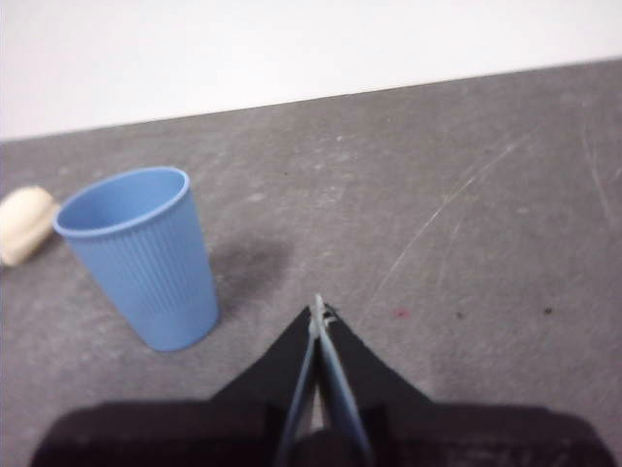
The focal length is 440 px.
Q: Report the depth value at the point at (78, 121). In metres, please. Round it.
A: The point at (78, 121) sits 0.81m from the camera.
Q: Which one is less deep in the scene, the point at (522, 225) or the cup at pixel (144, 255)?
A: Of the two, the point at (522, 225) and the cup at pixel (144, 255), the one nearest the camera is the cup at pixel (144, 255).
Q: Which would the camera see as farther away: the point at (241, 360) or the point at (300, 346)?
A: Ranking the point at (241, 360) and the point at (300, 346) by depth, the farther comes out as the point at (241, 360).
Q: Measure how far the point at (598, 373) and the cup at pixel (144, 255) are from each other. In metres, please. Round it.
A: The real-world distance between the point at (598, 373) and the cup at pixel (144, 255) is approximately 0.26m.
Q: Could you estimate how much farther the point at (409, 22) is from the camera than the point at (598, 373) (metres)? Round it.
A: Along the depth axis, the point at (409, 22) lies beyond the point at (598, 373) by 0.41m.
